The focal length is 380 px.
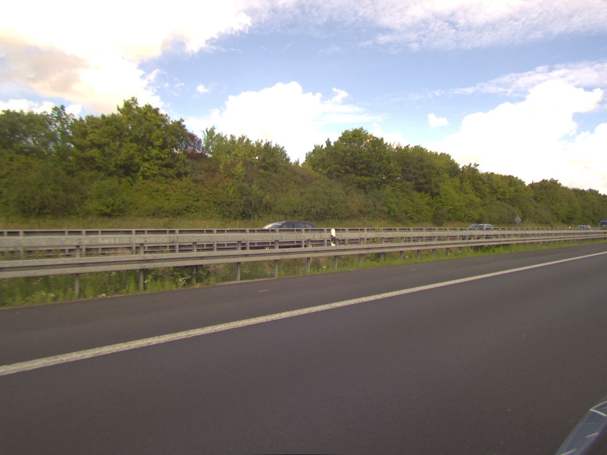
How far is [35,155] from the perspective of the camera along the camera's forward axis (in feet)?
115

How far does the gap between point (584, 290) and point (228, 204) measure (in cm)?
3312

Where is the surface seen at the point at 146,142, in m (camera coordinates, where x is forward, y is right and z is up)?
(40.19, -16.88, 8.76)

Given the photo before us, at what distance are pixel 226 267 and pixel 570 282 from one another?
948 centimetres

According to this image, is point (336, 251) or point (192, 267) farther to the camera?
point (336, 251)

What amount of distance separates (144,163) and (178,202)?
15.6 feet

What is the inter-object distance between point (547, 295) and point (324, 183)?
132 ft

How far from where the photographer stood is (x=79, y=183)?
32774 millimetres

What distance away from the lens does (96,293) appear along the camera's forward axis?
26.5 feet

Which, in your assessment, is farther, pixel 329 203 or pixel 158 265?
pixel 329 203

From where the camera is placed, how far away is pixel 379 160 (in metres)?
56.4

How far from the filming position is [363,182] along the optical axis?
172 ft

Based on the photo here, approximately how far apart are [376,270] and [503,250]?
12718mm

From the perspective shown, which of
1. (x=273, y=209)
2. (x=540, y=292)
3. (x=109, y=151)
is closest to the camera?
(x=540, y=292)

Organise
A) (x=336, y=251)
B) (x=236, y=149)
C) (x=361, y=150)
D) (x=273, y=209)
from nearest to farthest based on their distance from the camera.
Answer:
(x=336, y=251), (x=273, y=209), (x=236, y=149), (x=361, y=150)

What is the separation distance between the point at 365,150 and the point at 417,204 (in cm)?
1116

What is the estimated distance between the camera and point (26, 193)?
92.1ft

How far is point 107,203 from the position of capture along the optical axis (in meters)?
31.9

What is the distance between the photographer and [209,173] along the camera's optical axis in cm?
3985

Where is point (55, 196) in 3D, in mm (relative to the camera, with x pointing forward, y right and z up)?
(30739, -20435, 2473)

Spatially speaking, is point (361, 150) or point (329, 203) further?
point (361, 150)

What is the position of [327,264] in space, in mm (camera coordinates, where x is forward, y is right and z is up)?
(13304, 867, -1237)

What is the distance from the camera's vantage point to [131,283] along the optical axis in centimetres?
869
